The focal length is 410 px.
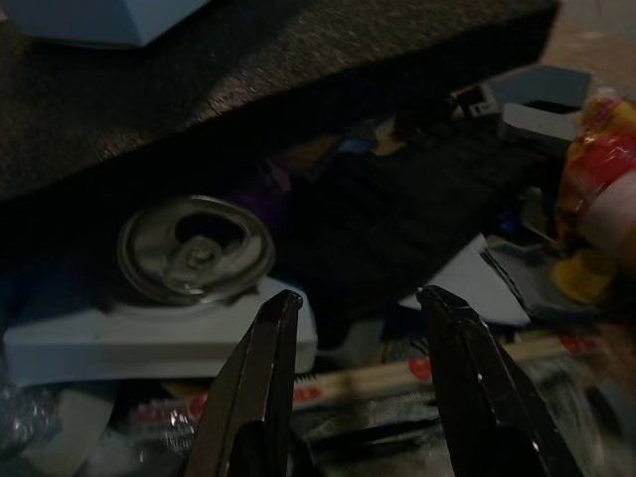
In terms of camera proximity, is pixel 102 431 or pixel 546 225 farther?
pixel 546 225

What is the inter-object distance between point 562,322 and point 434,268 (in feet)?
0.25

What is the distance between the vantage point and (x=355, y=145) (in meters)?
0.26

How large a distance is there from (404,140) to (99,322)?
0.705 ft

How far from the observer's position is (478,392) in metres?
0.07

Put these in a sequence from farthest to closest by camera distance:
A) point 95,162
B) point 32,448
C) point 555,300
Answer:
point 555,300 > point 32,448 > point 95,162

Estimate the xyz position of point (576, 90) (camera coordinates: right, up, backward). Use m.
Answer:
(0.197, 0.115, -0.314)

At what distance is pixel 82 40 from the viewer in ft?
0.42

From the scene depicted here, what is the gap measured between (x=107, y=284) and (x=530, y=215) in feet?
0.79

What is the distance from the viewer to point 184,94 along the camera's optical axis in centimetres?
10.7

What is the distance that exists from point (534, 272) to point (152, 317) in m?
0.19

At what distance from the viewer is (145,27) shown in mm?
119

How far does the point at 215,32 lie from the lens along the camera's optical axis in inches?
4.96

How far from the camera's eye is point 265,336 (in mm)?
84

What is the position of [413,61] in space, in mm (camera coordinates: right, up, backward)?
(25, 50, -113)

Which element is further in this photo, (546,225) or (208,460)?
(546,225)

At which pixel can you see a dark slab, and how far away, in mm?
(248, 79), 108 mm

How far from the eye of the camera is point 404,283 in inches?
6.67
